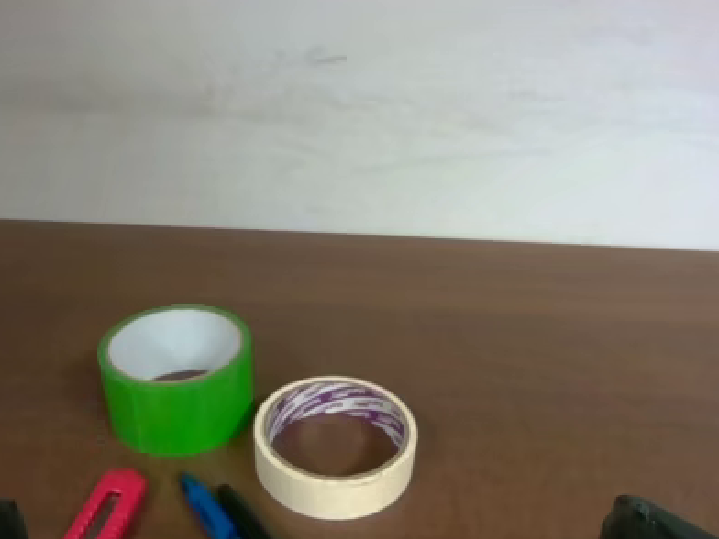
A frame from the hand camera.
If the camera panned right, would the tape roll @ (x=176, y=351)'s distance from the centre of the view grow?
Yes
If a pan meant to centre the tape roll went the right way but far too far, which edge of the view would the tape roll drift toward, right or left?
Right
